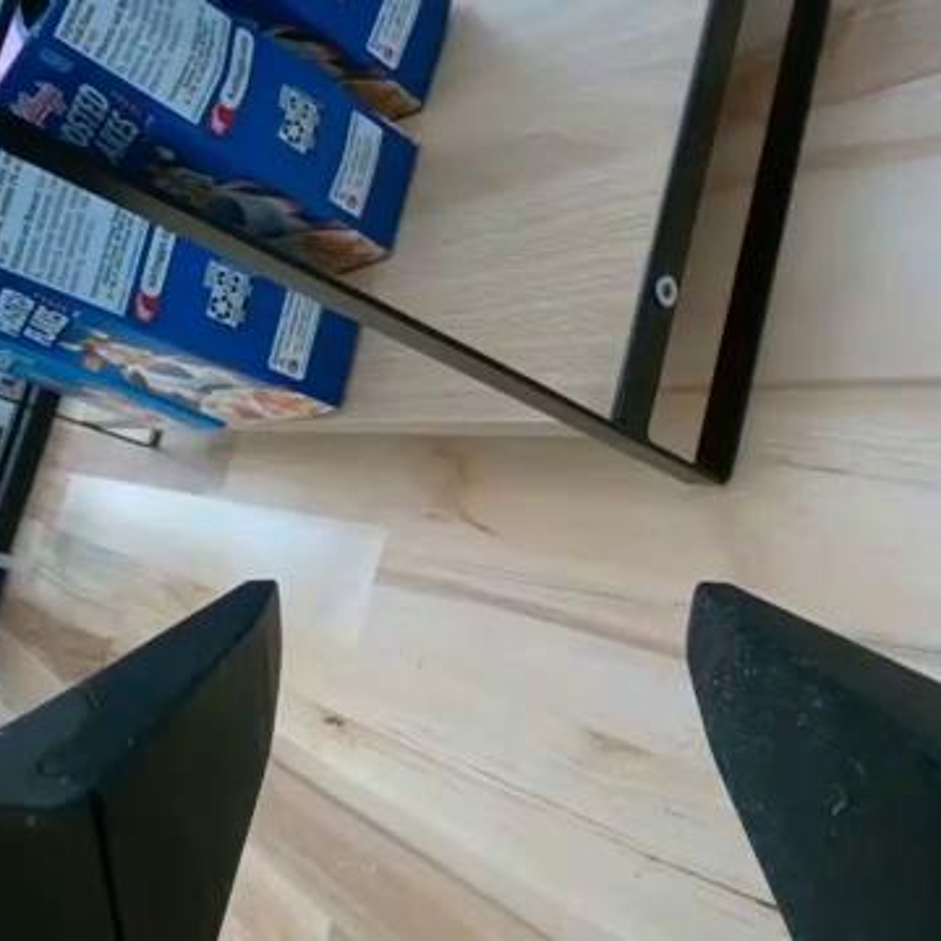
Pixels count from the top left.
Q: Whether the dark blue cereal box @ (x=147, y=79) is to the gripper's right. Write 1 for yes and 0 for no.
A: 0
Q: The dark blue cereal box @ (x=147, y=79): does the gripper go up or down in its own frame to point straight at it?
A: up
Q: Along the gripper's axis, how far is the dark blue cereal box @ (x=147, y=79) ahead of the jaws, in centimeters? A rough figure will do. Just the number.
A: 16
